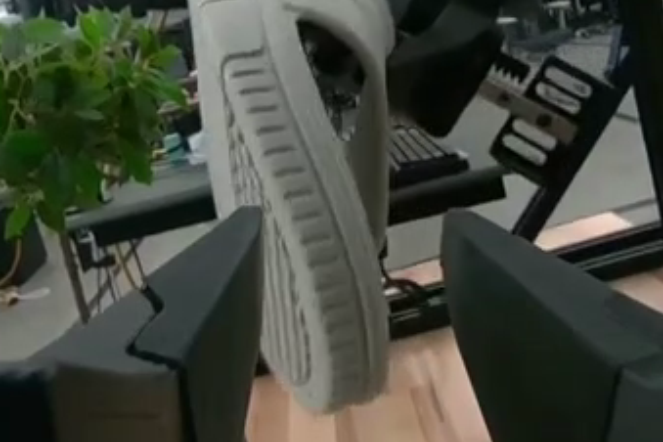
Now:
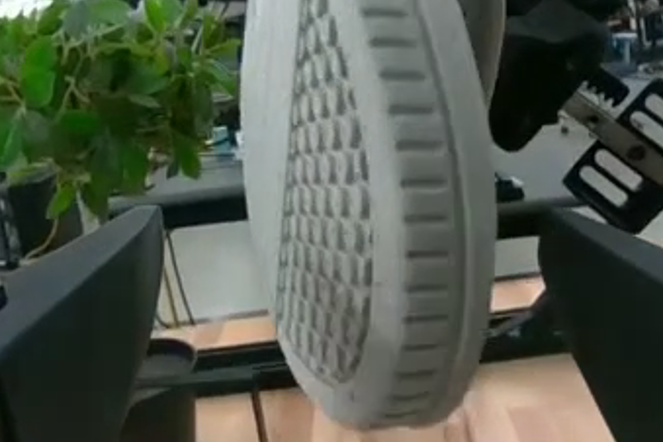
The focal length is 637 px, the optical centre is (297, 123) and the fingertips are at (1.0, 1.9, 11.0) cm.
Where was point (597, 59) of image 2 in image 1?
[497, 47]
